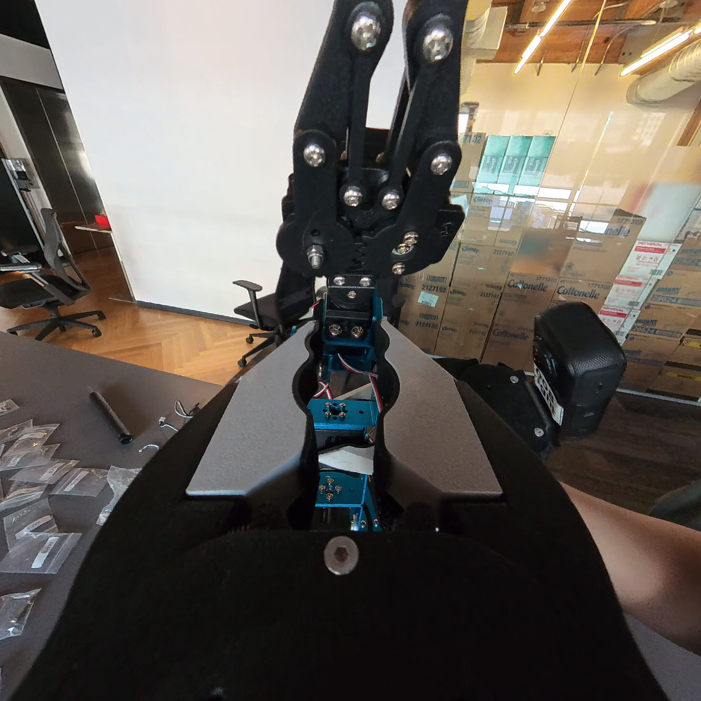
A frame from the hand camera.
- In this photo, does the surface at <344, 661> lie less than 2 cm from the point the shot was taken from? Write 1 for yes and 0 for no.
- 0
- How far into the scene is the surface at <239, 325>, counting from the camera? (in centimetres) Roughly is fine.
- ~303 cm
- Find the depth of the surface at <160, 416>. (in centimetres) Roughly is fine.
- ~51 cm
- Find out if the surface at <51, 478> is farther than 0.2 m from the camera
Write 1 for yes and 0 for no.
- 1
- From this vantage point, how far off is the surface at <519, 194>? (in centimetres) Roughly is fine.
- ~202 cm
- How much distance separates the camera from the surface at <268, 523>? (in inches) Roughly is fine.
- ~2 in
